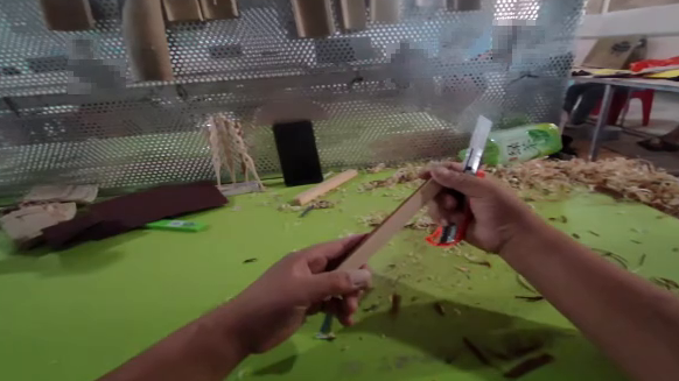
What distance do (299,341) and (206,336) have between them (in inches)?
4.77

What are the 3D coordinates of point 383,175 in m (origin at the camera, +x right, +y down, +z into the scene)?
(0.092, -0.044, 0.773)

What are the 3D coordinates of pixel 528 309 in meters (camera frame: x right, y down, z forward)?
(0.188, 0.154, 0.386)

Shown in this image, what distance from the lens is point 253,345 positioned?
30.1 centimetres

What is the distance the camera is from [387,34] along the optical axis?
680.4 cm

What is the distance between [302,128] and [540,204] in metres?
0.465

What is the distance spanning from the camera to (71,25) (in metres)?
0.545

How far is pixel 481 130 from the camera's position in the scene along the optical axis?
362 mm

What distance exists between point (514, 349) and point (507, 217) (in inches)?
5.94

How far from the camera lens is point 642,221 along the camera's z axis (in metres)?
0.535

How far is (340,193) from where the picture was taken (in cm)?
70.9

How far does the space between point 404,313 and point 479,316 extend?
7.2cm

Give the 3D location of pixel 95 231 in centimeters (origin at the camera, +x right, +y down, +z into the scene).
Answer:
(-39.8, 8.7, 60.9)

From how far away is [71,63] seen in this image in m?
7.264

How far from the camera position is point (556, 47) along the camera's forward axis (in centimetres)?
71.6

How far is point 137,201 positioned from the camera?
0.717 m
